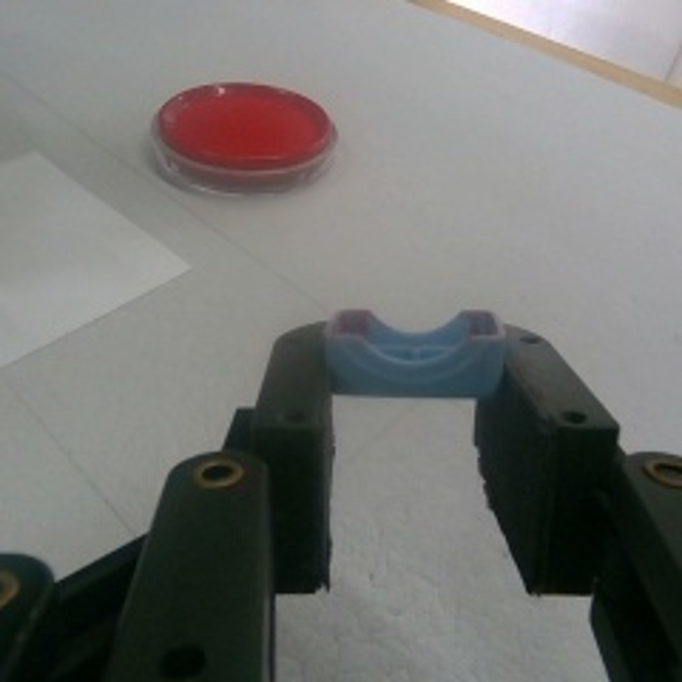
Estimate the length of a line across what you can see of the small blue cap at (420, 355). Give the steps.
Real size ~ 2.3 cm
Endpoints: (325, 355), (504, 355)
Apparent size = 504 - 325 = 179 px
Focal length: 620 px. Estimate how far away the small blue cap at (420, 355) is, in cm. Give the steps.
Depth = focal length * real size / apparent size = 620 * 2.3 / 179 = 8.0 cm
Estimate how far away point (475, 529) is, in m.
0.16
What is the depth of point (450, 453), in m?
0.17
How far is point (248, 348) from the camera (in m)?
0.19
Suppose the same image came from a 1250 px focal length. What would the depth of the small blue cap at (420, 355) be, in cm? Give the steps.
Depth = focal length * real size / apparent size = 1250 * 2.3 / 179 = 16.1 cm
